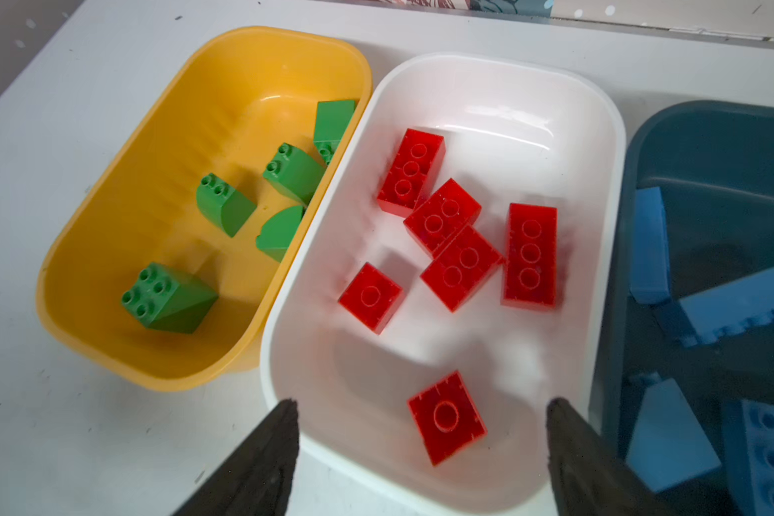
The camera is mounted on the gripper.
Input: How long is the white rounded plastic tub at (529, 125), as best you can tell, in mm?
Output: 245 mm
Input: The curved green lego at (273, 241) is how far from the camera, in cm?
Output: 23.7 cm
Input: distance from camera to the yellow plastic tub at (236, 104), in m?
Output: 0.313 m
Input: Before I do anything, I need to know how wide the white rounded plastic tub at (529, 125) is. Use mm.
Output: 165 mm
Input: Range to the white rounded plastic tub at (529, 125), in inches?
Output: 10.3 in
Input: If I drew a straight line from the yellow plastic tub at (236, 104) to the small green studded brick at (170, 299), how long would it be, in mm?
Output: 176 mm
